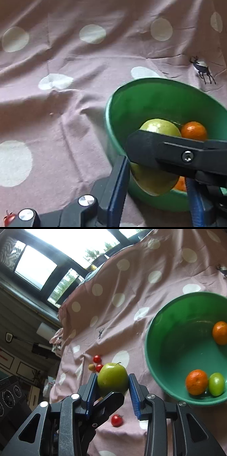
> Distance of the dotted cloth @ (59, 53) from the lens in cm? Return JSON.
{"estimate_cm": 44.0}
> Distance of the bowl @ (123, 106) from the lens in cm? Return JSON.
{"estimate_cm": 30.0}
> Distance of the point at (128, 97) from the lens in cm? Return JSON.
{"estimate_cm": 29.9}
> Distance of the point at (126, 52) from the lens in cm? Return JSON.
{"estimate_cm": 50.8}
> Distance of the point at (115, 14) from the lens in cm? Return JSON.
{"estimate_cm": 52.7}
